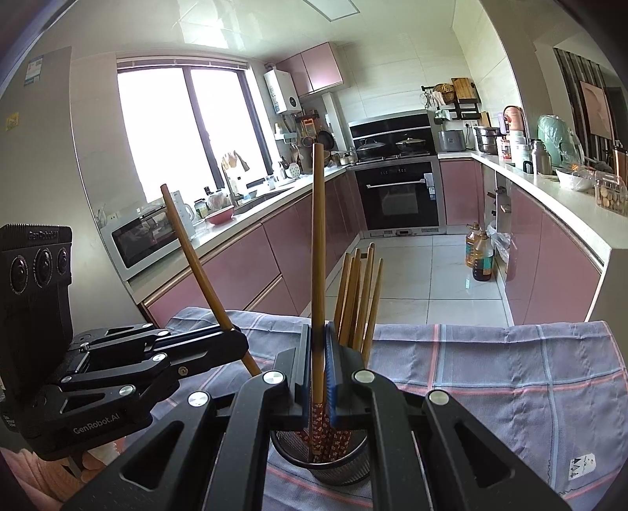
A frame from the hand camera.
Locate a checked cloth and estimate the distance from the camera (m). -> (490, 373), 0.22 metres
